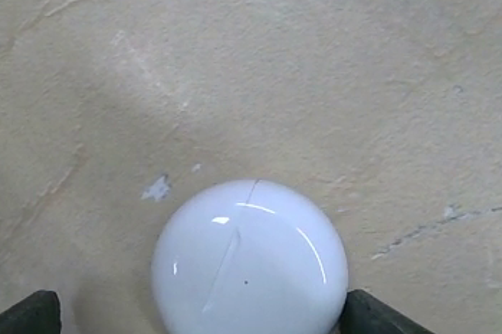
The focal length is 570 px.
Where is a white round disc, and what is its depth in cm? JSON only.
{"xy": [249, 262], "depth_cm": 13.7}
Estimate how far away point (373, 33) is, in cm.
14.9
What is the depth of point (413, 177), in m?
0.15
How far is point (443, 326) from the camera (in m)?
0.15
